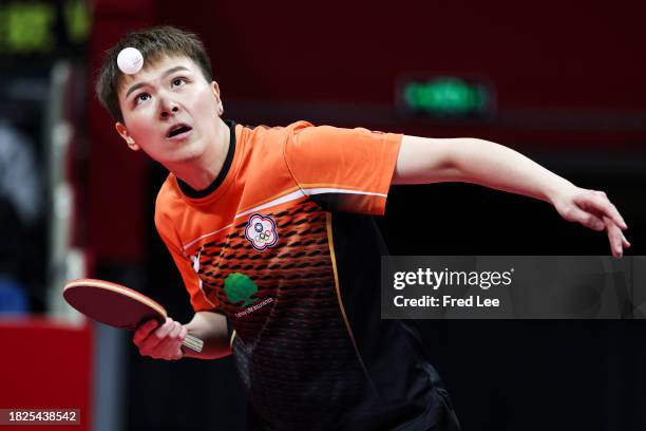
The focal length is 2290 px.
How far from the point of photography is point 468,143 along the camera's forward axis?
14.4ft

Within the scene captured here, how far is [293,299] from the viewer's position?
15.5 feet

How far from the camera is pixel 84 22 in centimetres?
1230

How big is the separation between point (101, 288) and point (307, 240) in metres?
0.47

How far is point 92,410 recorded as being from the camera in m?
8.72

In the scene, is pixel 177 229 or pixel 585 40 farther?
pixel 585 40

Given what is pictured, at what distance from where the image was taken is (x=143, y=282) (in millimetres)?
10578

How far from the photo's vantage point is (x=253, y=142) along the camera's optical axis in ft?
15.9

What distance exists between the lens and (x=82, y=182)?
11305mm

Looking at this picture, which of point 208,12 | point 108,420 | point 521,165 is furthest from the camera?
point 208,12

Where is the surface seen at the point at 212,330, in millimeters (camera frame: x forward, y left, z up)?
(5160, 249, -258)

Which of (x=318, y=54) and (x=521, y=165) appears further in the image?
(x=318, y=54)

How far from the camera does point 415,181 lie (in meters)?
4.62

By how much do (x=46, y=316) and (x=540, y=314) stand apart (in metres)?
7.56

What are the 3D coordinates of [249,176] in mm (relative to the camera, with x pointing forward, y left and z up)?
(4727, 152, 80)

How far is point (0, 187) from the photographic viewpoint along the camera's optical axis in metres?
13.2

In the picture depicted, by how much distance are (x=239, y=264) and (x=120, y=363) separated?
588 centimetres

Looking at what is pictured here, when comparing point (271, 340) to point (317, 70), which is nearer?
point (271, 340)

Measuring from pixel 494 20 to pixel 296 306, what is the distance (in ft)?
23.9

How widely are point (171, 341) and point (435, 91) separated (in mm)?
6946

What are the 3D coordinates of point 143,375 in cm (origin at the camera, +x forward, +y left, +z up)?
(1117, 88, -78)

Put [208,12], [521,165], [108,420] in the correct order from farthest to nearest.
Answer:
[208,12] > [108,420] > [521,165]

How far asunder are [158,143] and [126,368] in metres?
6.47
